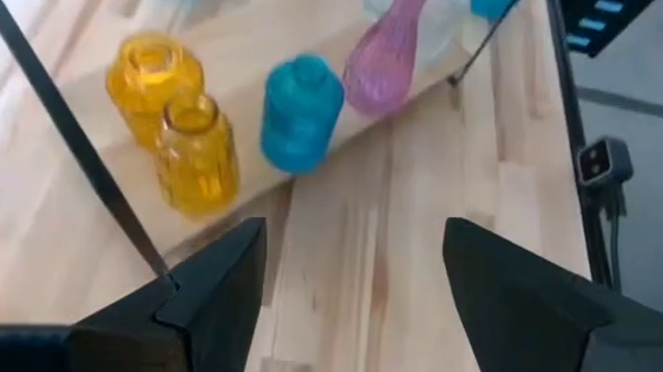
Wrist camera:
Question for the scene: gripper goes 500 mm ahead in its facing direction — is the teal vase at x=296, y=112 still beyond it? No.
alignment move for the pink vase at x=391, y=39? 50 mm to the right / 21 mm up.
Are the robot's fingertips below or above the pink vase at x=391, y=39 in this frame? Below.
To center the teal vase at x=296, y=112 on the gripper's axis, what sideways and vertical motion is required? 29 mm to the left / 26 mm down.
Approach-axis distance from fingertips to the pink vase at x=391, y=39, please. 309 mm.
